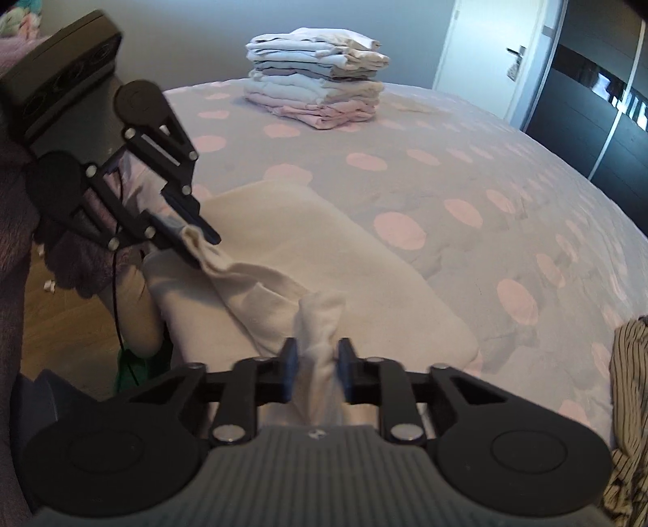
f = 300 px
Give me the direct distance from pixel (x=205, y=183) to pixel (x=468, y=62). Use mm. ~2844 mm.
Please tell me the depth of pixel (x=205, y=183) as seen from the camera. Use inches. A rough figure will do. ~16 in.
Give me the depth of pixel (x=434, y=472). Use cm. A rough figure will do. ~4 cm.
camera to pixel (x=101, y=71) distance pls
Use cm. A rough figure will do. ~13 cm.
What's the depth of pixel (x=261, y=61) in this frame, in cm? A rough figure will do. ~58 cm.
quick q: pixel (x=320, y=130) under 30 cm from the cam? No.
